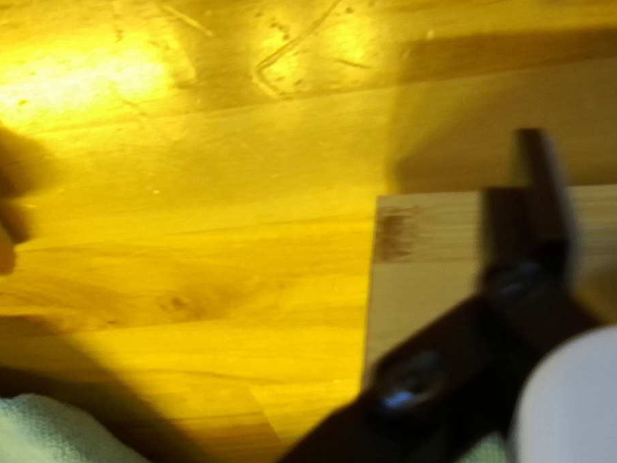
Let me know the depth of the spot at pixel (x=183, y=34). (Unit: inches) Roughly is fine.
Approximately 7 in.
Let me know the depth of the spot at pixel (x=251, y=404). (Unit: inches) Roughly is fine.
Approximately 12 in.
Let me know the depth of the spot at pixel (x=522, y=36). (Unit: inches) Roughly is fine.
Approximately 7 in.
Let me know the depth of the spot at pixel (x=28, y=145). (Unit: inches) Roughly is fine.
Approximately 9 in.
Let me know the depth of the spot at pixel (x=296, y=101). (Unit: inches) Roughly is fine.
Approximately 8 in.
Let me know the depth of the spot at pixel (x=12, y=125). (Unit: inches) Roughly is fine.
Approximately 9 in.
